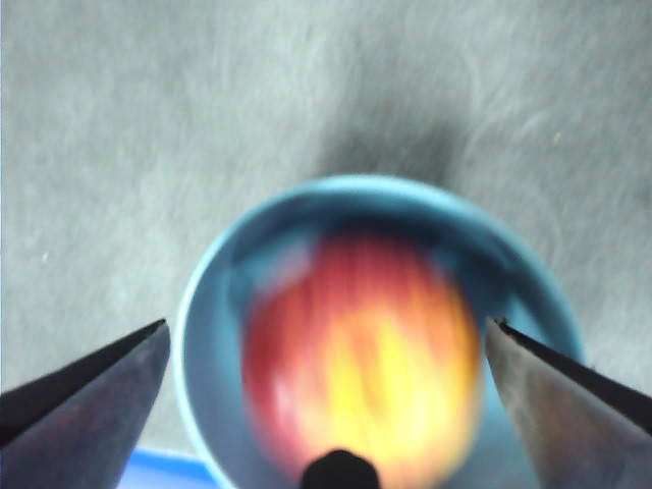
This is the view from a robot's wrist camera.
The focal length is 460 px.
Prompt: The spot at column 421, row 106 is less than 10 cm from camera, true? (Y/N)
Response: N

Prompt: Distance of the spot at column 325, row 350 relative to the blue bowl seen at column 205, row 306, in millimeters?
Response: Just about 46 mm.

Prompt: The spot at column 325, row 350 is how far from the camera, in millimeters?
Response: It's roughly 129 mm from the lens.

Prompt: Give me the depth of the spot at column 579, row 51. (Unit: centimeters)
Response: Somewhere near 15.8 cm.

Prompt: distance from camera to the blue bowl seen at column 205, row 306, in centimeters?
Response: Depth: 14.9 cm.

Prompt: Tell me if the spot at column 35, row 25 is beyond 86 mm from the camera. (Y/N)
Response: Y

